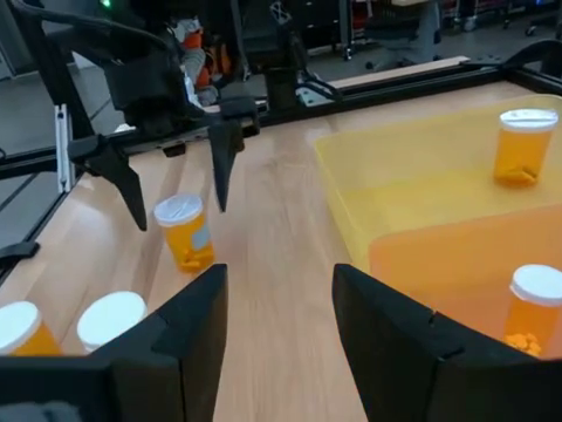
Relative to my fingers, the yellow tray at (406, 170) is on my right.
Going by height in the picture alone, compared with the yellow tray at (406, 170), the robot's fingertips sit lower.
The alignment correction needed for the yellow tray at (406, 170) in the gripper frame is 0.17 meters right and 0.05 meters down.
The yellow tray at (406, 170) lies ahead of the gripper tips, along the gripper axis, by 0.32 meters.
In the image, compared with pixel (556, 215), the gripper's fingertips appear lower.
